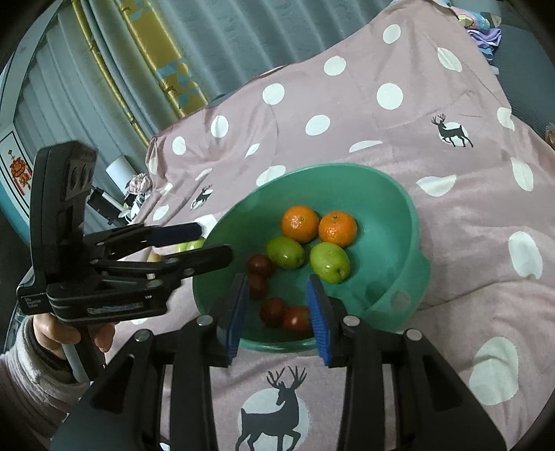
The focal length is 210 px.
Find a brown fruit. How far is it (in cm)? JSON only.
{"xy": [259, 263], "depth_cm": 24.4}
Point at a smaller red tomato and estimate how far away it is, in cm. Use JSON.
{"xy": [297, 315], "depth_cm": 16.9}
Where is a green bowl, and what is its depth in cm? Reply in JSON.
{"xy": [376, 273], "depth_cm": 19.0}
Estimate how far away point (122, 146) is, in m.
1.09
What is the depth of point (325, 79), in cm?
46.8
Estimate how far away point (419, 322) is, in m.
0.14
